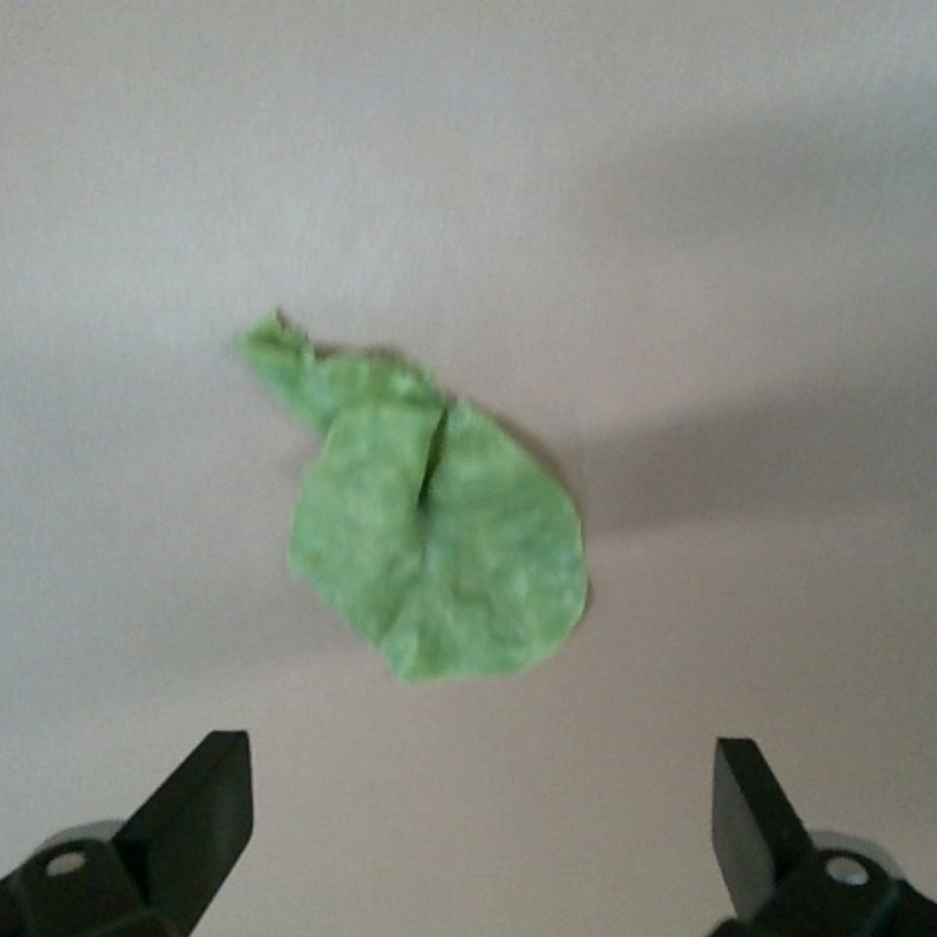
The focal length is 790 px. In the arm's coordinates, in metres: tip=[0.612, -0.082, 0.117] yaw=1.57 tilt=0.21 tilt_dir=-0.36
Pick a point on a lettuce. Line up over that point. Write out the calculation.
Lettuce: at (428, 517)
Going straight down, the gripper lands at: (530, 559)
Offset right in the picture ≈ -0.036 m
Offset up in the picture ≈ 0.017 m
Picture right, in the arm's axes = (cos(yaw), sin(yaw)) = (cos(1.57), sin(1.57)) = (0.001, 1.000)
Picture up, in the arm's axes = (-sin(yaw), cos(yaw)) = (-1.000, 0.001)
Move = offset right * picture right + offset up * picture up = -0.036 * (0.001, 1.000) + 0.017 * (-1.000, 0.001) = (-0.017, -0.036) m
New position = tip + move = (0.612, -0.082) + (-0.017, -0.036) = (0.595, -0.118) m
Length of the move = sqrt((-0.017)^2 + (-0.036)^2) = 0.040 m
Lined up before moving (within 0.02 m)? 0.040 >= 0.02, so no
